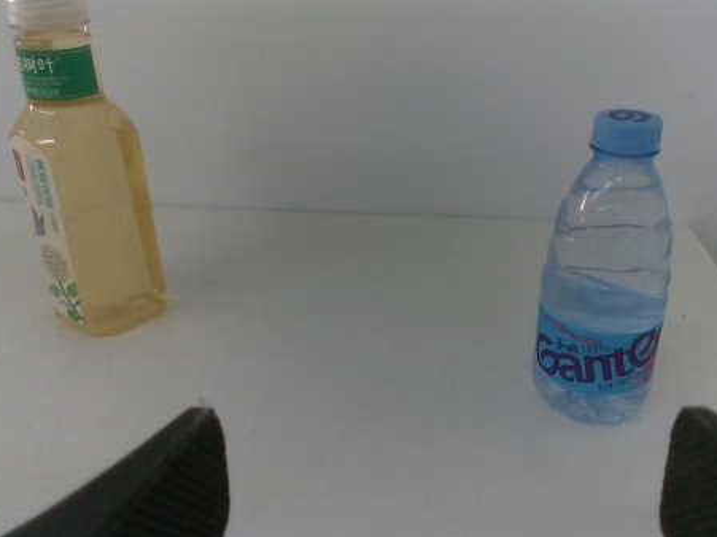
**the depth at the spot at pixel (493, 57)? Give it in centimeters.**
57.1 centimetres

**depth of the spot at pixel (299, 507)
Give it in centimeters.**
33.2 centimetres

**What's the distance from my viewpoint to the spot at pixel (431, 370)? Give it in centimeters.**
42.9 centimetres

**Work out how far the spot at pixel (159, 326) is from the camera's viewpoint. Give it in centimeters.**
47.6 centimetres

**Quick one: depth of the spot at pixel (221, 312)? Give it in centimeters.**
49.3 centimetres

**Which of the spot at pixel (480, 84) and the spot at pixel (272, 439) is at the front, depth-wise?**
the spot at pixel (272, 439)

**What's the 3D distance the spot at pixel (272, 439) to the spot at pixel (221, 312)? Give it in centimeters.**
14.0 centimetres

